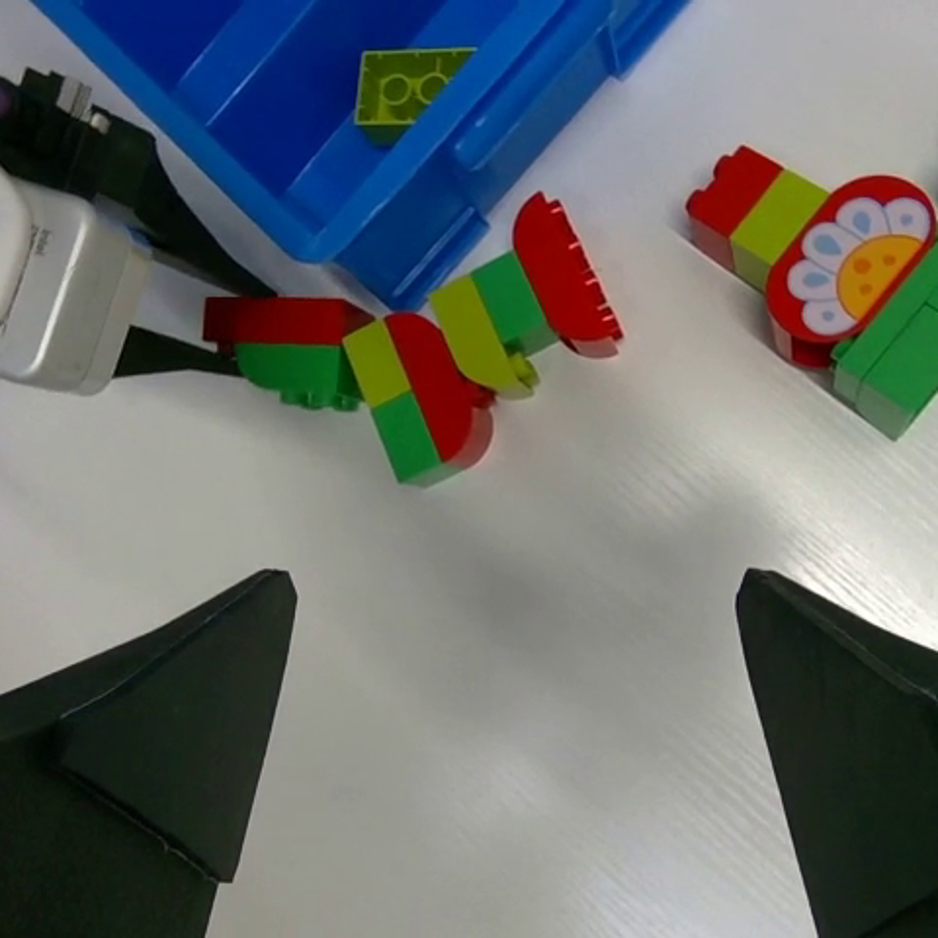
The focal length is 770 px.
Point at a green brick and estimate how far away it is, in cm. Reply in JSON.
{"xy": [790, 204], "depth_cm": 26.8}
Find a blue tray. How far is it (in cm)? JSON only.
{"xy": [247, 108], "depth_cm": 29.7}
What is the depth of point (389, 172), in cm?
24.9
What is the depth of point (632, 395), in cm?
30.9
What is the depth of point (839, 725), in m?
0.104
